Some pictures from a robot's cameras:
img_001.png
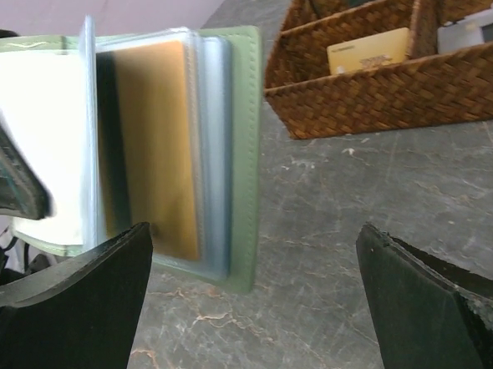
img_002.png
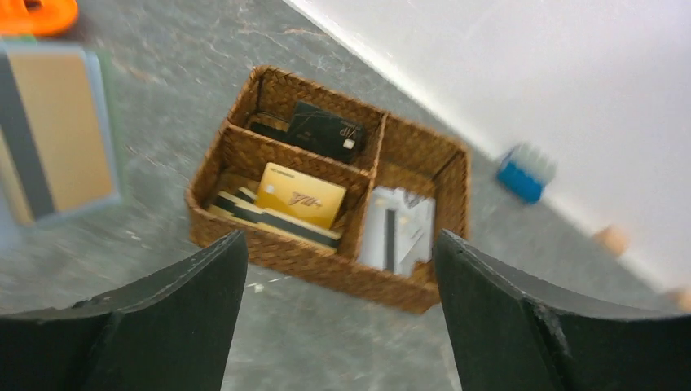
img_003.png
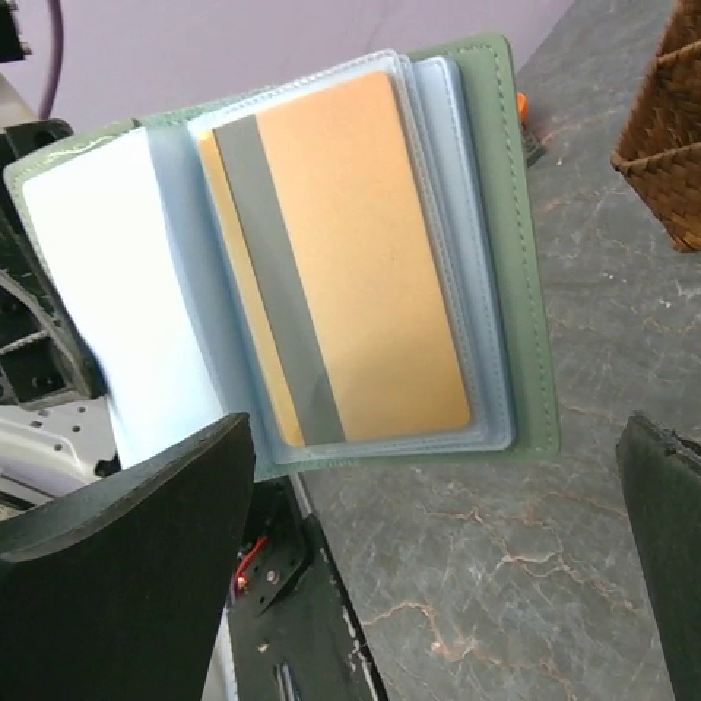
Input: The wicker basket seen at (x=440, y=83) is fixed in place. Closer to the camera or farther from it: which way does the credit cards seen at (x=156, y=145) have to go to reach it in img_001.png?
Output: farther
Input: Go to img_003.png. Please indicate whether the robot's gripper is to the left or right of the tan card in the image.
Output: right
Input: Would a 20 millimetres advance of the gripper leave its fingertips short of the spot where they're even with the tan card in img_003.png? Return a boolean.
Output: true
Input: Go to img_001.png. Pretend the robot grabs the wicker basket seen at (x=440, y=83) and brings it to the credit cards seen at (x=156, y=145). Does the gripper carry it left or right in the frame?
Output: left
